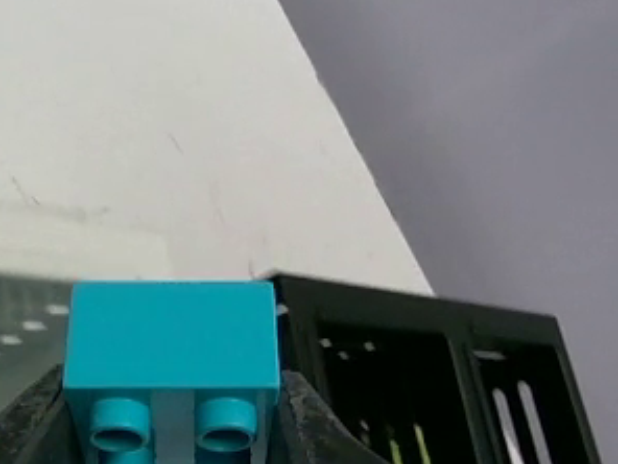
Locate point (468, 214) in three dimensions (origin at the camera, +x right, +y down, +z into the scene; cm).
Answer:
(11.5, -1.2, 62.0)

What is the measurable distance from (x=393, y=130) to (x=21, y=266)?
1.554ft

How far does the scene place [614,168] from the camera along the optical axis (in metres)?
0.56

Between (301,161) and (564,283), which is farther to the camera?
(564,283)

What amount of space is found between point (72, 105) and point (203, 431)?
31.1cm

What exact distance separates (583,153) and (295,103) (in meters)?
0.19

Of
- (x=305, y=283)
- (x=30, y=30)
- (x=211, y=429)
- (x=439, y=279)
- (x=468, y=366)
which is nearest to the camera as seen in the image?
(x=211, y=429)

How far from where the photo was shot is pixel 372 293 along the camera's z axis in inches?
11.34

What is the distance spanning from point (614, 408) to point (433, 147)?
226 mm

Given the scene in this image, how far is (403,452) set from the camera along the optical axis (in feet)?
1.04

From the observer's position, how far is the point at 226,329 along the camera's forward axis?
12.3 centimetres

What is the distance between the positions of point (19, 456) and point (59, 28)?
0.36m

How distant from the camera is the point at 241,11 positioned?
21.51 inches

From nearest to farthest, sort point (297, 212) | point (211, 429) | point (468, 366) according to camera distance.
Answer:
point (211, 429)
point (468, 366)
point (297, 212)

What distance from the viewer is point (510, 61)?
581 millimetres

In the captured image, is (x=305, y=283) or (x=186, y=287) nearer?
(x=186, y=287)

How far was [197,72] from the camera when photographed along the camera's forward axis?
48.4 cm

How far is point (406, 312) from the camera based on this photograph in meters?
0.30

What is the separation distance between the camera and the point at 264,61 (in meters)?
0.54

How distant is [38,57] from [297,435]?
33.5cm

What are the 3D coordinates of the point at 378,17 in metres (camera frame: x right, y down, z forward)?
(0.049, -0.154, 0.619)

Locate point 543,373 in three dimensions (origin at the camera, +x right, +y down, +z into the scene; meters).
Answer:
(0.105, 0.064, 0.381)

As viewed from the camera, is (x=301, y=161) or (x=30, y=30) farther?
(x=301, y=161)
